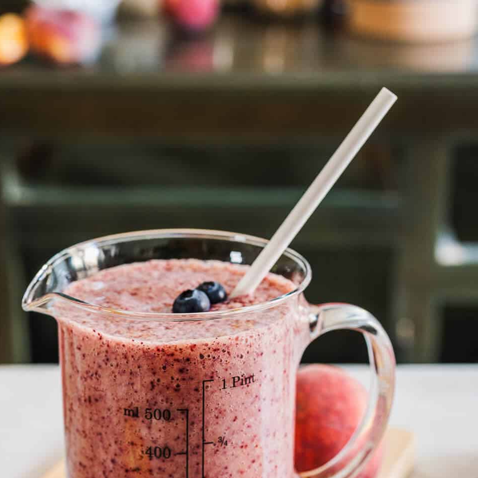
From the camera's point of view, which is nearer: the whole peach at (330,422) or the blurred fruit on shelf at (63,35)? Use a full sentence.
In this photo, of the whole peach at (330,422) and the blurred fruit on shelf at (63,35), the one closer to the camera is the whole peach.
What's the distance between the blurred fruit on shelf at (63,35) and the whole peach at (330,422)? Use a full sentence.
The actual distance between the blurred fruit on shelf at (63,35) and the whole peach at (330,422) is close to 0.73 m.
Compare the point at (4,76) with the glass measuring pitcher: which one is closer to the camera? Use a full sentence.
Of the point at (4,76) and the glass measuring pitcher, the shallower in depth is the glass measuring pitcher.
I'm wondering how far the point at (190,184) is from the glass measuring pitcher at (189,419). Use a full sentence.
The distance from the glass measuring pitcher at (189,419) to the point at (190,184) is 0.85 m.
